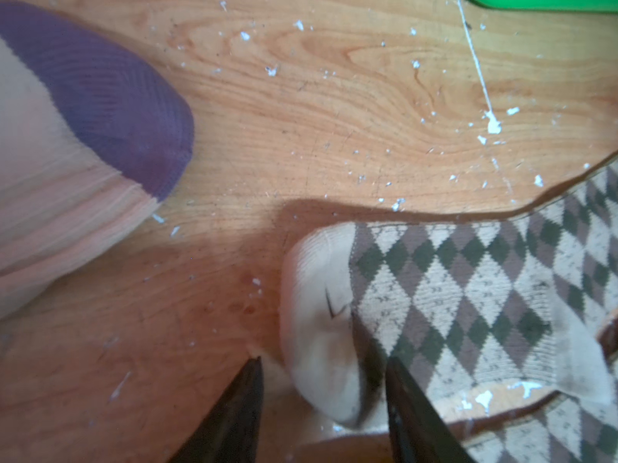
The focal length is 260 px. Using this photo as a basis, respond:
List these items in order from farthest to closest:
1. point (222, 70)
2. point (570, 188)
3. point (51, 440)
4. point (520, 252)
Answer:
point (570, 188) > point (520, 252) > point (222, 70) > point (51, 440)

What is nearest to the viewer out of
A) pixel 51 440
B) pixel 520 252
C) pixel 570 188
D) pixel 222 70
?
pixel 51 440

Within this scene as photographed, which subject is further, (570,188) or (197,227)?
(570,188)

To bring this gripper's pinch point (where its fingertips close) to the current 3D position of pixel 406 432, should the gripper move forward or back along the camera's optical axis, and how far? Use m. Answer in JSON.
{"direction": "back", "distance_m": 0.026}

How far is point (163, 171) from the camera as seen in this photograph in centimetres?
8.4

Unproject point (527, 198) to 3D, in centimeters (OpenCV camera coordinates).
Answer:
(12.8, -1.9, 14.7)

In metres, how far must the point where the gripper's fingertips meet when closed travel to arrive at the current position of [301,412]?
0.019

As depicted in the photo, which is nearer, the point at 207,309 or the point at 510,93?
the point at 207,309

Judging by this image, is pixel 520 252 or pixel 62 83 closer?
pixel 62 83

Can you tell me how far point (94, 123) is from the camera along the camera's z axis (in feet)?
0.286

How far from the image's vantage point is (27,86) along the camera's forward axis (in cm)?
9.0

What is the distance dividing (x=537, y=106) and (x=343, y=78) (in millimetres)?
135

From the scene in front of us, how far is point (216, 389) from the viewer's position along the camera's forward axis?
9.5cm

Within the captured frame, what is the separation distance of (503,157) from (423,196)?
2.50 inches

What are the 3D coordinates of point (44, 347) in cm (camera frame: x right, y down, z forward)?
(-8.1, 3.3, 8.4)

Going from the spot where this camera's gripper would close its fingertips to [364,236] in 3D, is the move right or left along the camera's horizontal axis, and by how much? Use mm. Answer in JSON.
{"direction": "right", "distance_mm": 19}

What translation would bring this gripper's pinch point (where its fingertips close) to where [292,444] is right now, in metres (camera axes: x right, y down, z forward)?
(-0.010, 0.027, 0.003)

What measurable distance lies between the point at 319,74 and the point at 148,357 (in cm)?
12.6

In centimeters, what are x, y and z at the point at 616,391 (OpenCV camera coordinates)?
(17.6, 8.6, 14.4)

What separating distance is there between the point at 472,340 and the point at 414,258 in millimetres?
48

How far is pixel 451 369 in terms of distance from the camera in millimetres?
114

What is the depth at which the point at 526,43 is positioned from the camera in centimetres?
16.3

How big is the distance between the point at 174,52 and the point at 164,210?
0.195ft

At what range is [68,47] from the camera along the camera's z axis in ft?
0.263

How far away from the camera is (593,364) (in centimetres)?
11.9

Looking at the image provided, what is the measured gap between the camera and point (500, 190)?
0.465 feet

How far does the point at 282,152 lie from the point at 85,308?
0.280ft
